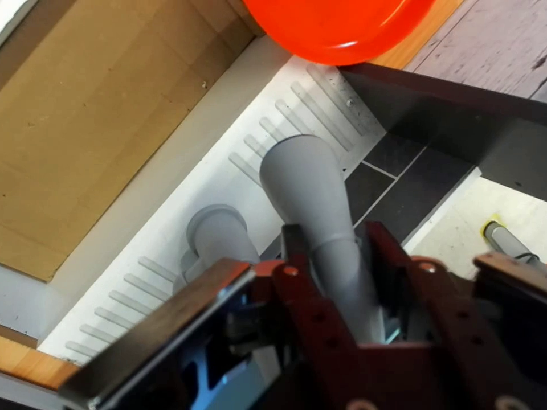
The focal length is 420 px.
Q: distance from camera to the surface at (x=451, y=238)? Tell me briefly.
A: Looks like 151.0 centimetres.
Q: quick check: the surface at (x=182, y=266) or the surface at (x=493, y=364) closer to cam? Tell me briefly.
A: That's the surface at (x=493, y=364).
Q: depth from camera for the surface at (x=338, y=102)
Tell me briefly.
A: Roughly 35.0 centimetres from the viewpoint.
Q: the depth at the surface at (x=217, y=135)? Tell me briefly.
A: The depth is 32.8 centimetres.
